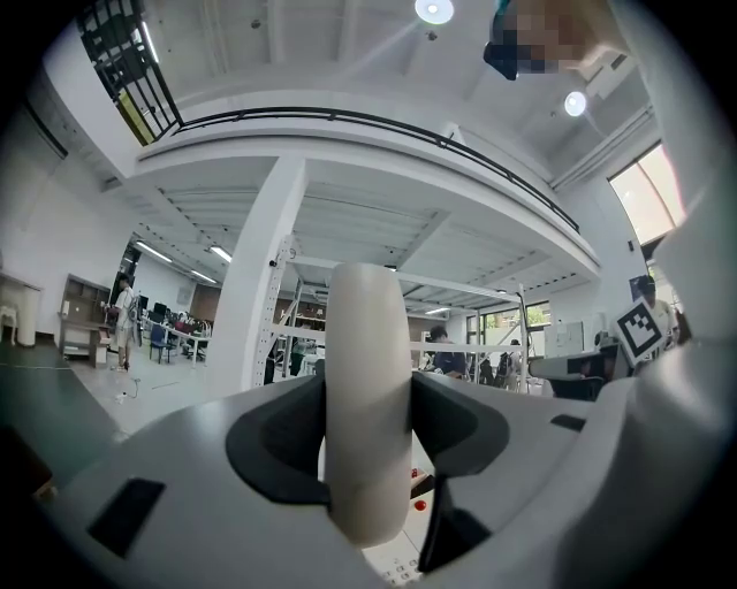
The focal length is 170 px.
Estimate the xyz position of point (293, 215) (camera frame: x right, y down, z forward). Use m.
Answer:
(-0.526, -0.544, 1.131)

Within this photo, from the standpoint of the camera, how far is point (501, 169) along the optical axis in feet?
6.267

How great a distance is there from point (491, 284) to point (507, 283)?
0.685 metres

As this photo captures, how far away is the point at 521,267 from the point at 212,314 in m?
8.928

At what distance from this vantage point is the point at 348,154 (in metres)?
1.142

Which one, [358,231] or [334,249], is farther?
[334,249]

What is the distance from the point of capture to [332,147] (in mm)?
1137

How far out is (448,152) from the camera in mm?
1253

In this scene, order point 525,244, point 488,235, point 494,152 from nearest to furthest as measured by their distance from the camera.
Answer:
point 525,244 → point 488,235 → point 494,152

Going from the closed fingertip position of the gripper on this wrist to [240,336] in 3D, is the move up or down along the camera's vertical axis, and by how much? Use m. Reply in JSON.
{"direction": "down", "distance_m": 0.174}

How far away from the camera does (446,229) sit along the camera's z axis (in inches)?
83.63

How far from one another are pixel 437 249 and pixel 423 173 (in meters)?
1.564

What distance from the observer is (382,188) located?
4.372ft

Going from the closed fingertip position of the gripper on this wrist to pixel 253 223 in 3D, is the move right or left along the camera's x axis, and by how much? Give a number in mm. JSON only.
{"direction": "left", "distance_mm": 676}

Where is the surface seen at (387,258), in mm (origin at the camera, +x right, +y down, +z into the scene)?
(383, -610, 3126)

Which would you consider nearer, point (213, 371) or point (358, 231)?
point (213, 371)

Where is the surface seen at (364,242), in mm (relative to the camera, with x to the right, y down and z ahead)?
(-33, -782, 2681)

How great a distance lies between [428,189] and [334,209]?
1.190 meters

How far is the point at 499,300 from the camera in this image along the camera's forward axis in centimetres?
130.7

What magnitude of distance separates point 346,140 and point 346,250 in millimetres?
1879

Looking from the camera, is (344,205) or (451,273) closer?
(344,205)

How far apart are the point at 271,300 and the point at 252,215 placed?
0.537 m

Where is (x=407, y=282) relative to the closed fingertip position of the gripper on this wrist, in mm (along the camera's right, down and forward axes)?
(269, -115, 1057)

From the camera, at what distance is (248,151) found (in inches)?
39.83

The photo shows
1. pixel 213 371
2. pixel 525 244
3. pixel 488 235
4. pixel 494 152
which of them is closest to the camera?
pixel 213 371

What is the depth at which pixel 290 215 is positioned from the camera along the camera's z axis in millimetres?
1094

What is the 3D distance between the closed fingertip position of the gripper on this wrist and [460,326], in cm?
706.8
